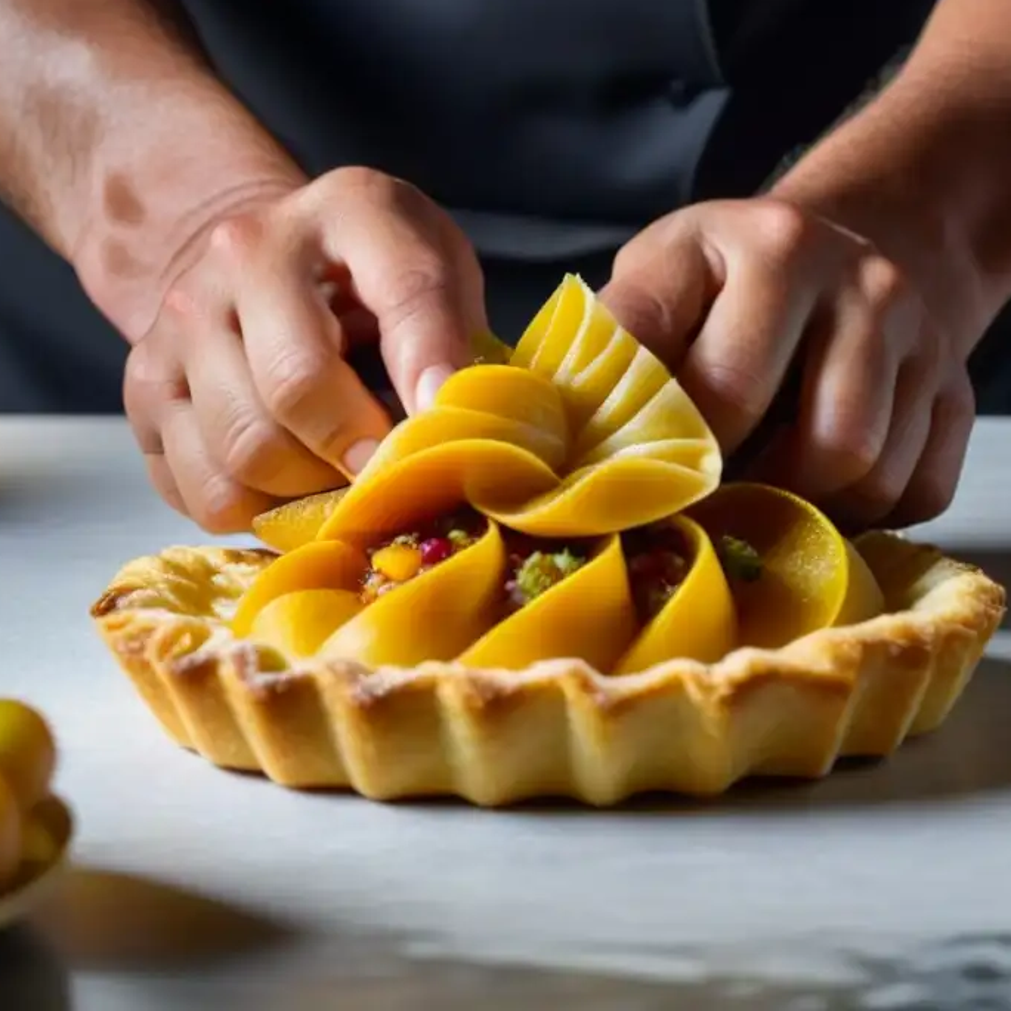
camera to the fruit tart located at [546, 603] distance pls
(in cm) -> Its depth is about 89 cm.
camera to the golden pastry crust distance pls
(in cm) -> Its depth is about 87 cm.
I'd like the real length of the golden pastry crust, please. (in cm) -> It comes to about 21 cm.
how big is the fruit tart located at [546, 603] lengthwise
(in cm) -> It's 24 cm long.
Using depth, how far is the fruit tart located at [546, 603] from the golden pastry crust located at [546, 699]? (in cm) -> Around 3 cm.
